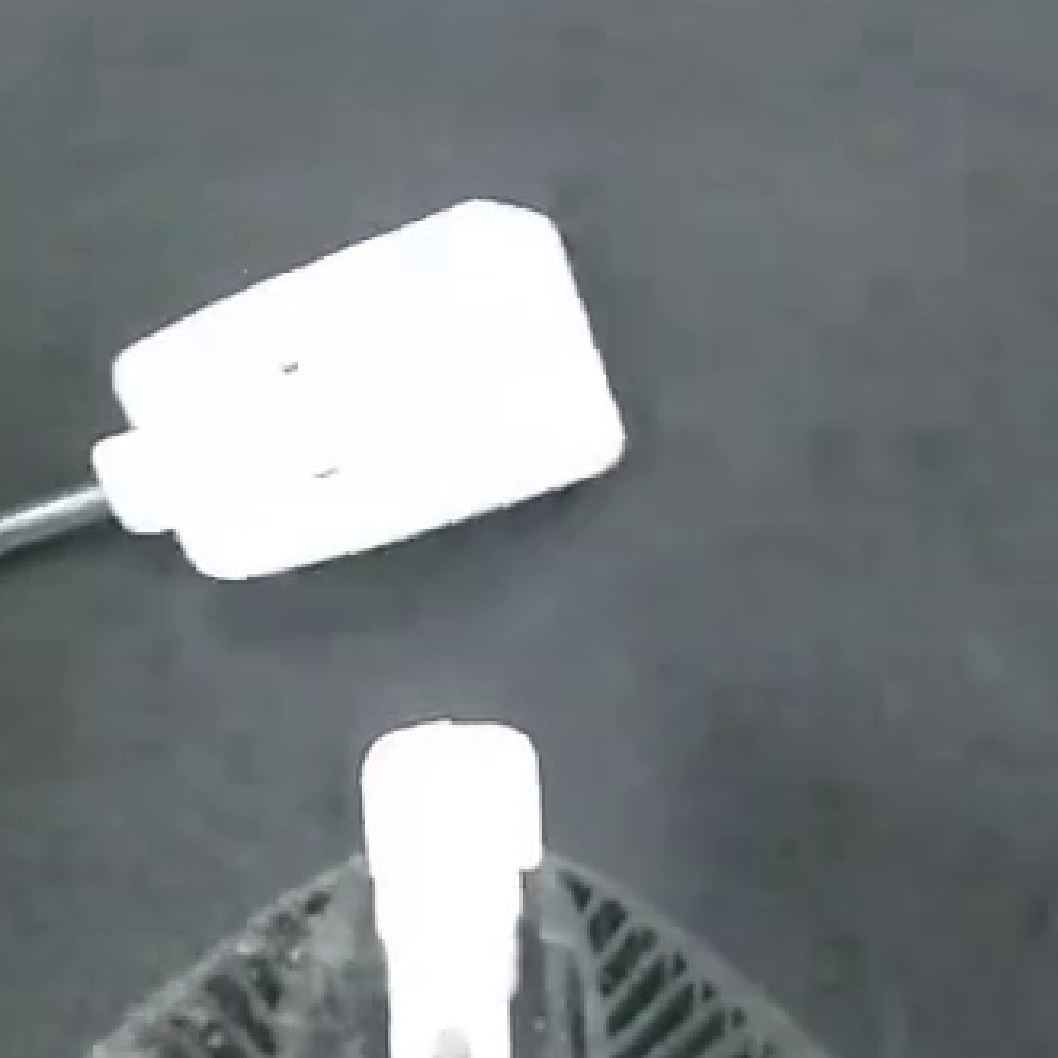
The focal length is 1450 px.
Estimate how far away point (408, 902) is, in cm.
12.6
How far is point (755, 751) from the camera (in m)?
0.192
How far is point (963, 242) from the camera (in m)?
0.183
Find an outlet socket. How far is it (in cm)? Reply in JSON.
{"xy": [370, 389], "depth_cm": 16.6}
